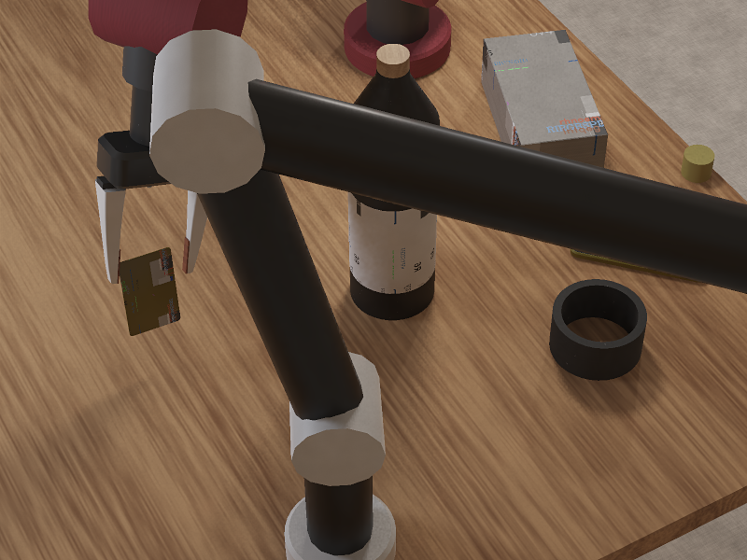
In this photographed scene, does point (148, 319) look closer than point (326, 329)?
No

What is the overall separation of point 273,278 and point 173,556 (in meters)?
0.41

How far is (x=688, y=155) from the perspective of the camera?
183.3 cm

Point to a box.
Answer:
[542,96]

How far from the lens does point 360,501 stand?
141.7cm

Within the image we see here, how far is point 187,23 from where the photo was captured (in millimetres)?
1418

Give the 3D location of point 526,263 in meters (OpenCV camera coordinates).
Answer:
(0.161, -0.017, 1.757)

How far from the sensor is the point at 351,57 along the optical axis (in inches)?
77.78

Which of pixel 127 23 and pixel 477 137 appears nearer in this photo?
pixel 477 137

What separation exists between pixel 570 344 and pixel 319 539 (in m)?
0.34

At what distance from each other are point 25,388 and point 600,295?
0.58 metres

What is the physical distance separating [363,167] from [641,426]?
0.61 meters

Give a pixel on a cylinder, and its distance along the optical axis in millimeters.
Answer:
[697,163], 1823 millimeters

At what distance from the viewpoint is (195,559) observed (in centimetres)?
150.3

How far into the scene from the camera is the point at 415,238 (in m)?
1.62

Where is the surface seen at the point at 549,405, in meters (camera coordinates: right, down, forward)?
(0.172, 0.123, 1.624)

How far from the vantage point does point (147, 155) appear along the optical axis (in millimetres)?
1508

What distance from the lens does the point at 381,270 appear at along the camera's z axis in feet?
5.42

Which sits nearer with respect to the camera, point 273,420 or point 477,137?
point 477,137
